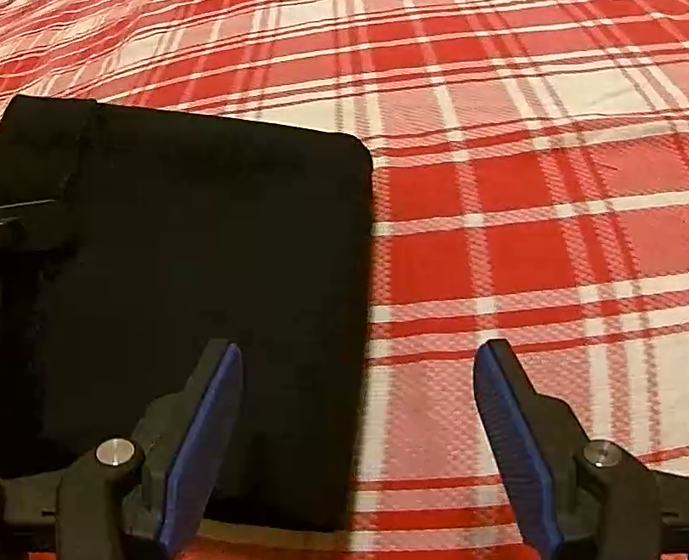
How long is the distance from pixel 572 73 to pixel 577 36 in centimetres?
4.8

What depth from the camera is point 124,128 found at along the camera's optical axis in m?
0.196

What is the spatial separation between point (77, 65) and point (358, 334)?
0.463 m

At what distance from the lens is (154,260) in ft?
0.648

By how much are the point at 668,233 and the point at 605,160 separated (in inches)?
1.90

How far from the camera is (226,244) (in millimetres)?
210

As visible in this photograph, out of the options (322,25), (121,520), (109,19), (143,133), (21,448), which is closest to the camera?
(121,520)

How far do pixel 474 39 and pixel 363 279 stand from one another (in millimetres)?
198

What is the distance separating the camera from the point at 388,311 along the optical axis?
199 millimetres

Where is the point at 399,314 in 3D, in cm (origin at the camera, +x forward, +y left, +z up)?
(19.8, -2.1, -1.3)

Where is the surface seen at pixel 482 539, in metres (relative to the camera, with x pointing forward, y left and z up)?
(0.151, -0.044, -0.085)

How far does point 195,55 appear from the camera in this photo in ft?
1.248

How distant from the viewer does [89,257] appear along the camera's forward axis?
18.3cm

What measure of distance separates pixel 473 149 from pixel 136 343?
172 millimetres

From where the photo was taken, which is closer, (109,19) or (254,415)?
(254,415)

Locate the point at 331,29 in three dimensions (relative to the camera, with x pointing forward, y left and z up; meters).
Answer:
(0.355, 0.010, 0.184)

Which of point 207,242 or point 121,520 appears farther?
point 207,242

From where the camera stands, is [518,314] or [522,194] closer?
[518,314]

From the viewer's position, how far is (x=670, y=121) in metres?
0.213

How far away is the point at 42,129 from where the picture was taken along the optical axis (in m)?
0.187

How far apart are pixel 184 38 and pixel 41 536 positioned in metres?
0.436

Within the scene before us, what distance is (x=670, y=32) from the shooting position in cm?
26.0

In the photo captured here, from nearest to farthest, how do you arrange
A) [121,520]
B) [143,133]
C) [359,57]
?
1. [121,520]
2. [143,133]
3. [359,57]
